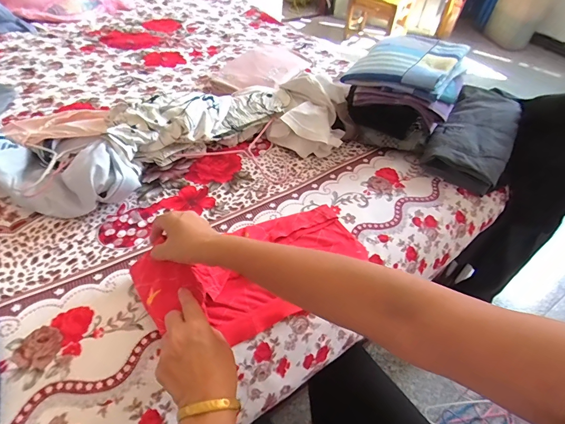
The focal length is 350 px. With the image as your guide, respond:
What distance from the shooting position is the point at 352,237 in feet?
1.86

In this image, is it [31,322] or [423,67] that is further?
[423,67]

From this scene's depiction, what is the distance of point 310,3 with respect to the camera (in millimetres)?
2467

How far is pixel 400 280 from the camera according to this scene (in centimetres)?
32.7

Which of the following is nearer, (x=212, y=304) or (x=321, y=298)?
(x=321, y=298)

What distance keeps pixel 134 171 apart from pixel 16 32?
78.8cm

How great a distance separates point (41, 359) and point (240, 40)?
1.00 metres

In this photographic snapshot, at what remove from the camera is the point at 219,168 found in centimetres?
68.4

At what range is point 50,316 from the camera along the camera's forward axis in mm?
444

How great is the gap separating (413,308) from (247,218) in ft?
1.12

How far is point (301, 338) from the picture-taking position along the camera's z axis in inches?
18.67

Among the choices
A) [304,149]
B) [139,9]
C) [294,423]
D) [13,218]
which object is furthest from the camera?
[139,9]

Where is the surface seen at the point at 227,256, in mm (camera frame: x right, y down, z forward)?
(-60, 49, 388)

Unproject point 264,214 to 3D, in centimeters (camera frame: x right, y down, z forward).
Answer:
(-3.1, 0.5, 59.7)

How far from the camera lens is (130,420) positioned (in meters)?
0.38

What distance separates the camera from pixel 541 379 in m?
0.23

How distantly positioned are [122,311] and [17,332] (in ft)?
0.39

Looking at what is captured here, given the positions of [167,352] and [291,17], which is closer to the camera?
[167,352]

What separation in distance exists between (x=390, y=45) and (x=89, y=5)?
3.198 feet

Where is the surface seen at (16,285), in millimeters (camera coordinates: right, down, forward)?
(-358, 99, 471)

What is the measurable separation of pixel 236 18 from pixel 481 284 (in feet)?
3.78

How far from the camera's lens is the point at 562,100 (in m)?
0.64

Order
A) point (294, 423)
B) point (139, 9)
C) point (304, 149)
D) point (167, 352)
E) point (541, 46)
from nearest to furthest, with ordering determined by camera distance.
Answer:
point (167, 352)
point (304, 149)
point (294, 423)
point (139, 9)
point (541, 46)
